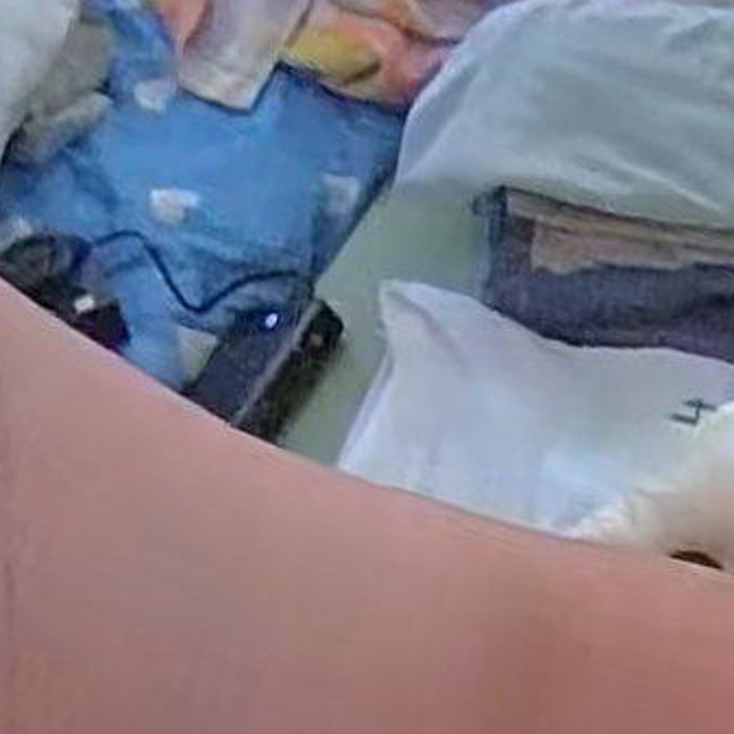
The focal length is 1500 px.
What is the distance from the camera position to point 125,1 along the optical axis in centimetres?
105.5

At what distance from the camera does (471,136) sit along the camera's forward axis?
764mm

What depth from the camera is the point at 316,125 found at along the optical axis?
3.172ft

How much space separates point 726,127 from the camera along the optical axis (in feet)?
2.393

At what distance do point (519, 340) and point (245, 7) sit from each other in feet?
1.225

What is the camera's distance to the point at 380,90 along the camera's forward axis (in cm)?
94.0

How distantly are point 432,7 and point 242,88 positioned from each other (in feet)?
0.445

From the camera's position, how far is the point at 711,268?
2.412 feet

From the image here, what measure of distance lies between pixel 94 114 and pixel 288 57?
0.141 meters

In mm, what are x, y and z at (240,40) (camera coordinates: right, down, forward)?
(-85, -221, 1019)

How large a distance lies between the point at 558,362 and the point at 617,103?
0.443 feet

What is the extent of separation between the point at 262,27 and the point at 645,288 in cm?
37.3

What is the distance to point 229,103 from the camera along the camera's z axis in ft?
3.279

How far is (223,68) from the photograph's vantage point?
1013 mm

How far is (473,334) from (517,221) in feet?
0.216

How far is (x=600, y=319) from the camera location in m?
0.799

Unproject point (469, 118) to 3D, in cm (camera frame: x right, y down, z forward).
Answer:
(5.3, -12.8, 76.9)

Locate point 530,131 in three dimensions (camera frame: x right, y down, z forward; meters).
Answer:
(0.083, -0.119, 0.756)
